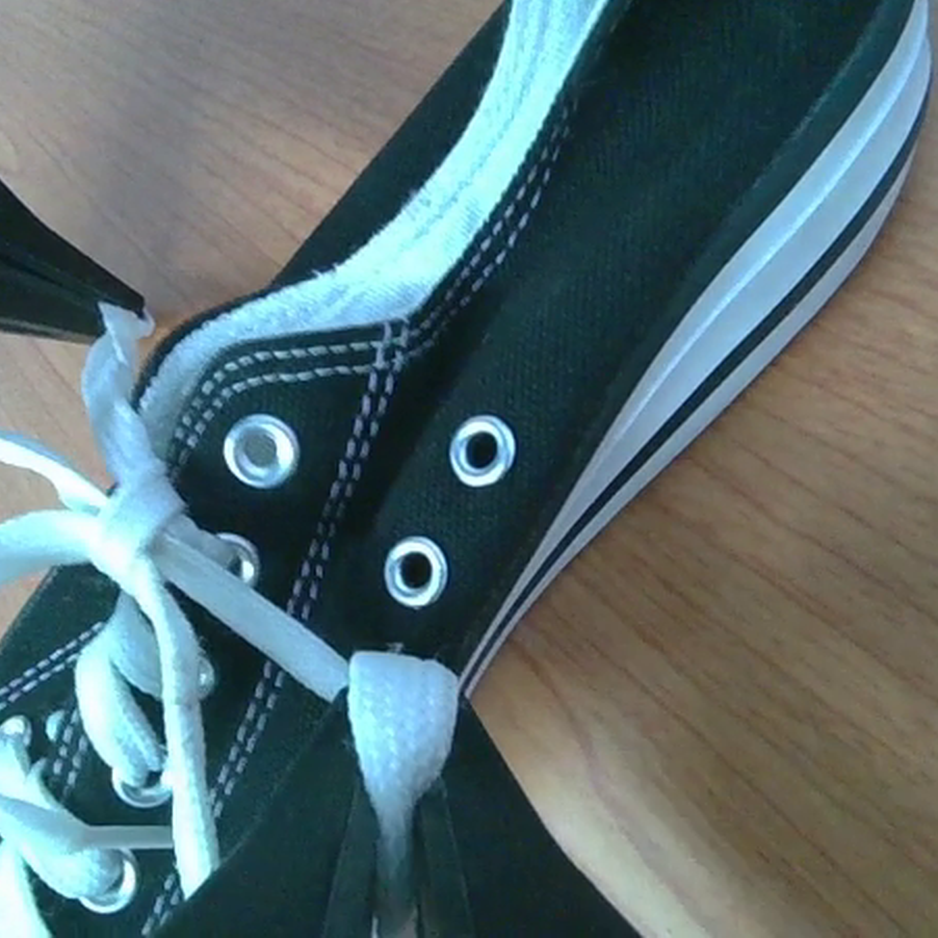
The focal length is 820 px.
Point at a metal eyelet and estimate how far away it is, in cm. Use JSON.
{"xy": [261, 450], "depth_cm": 10.9}
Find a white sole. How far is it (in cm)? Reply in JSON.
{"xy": [789, 246], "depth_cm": 9.9}
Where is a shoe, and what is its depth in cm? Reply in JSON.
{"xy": [660, 157], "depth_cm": 9.6}
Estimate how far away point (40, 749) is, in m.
0.134
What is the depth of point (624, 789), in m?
0.114
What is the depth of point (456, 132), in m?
0.116
